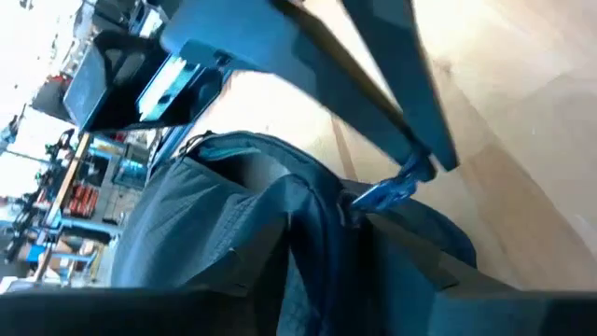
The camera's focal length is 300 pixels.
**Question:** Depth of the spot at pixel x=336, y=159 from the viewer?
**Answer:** The spot at pixel x=336, y=159 lies at roughly 259 millimeters from the camera.

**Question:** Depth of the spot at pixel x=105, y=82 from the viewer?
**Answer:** The spot at pixel x=105, y=82 lies at roughly 114 millimeters from the camera.

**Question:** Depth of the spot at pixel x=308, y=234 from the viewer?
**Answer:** The spot at pixel x=308, y=234 lies at roughly 101 millimeters from the camera.

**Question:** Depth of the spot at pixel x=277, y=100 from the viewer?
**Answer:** The spot at pixel x=277, y=100 lies at roughly 384 millimeters from the camera.

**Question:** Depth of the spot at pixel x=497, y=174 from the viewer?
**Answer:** The spot at pixel x=497, y=174 lies at roughly 159 millimeters from the camera.

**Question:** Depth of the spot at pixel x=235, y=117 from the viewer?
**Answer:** The spot at pixel x=235, y=117 lies at roughly 473 millimeters from the camera.

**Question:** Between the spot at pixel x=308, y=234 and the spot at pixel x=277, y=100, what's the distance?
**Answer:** The distance from the spot at pixel x=308, y=234 to the spot at pixel x=277, y=100 is 306 millimeters.

